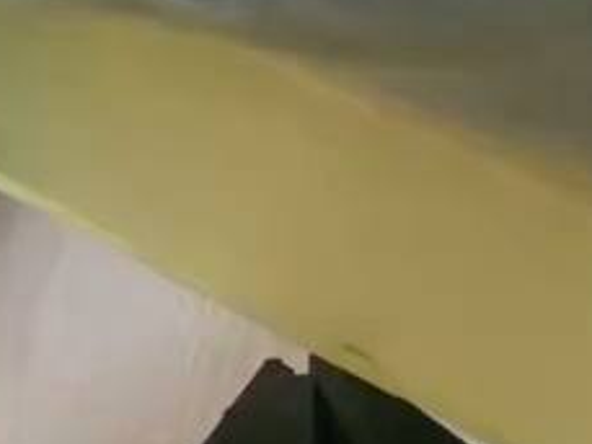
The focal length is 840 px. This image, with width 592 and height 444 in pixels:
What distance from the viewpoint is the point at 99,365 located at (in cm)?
19.0

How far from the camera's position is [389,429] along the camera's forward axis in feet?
0.27

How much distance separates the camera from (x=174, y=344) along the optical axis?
182mm

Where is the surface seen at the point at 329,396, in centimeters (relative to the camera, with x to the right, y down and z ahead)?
(0.3, 1.9, 9.0)

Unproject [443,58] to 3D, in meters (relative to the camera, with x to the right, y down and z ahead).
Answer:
(0.024, -0.028, 0.144)

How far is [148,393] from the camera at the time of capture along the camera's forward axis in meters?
0.19

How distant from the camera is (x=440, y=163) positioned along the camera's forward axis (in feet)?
0.48

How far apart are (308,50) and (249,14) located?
15 millimetres

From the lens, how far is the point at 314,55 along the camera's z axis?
0.476ft

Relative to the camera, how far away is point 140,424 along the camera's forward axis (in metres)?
0.19

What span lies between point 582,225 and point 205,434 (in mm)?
94

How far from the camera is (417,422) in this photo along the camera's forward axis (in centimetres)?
8.4

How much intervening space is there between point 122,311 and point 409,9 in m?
0.09

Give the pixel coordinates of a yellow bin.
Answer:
[422,249]
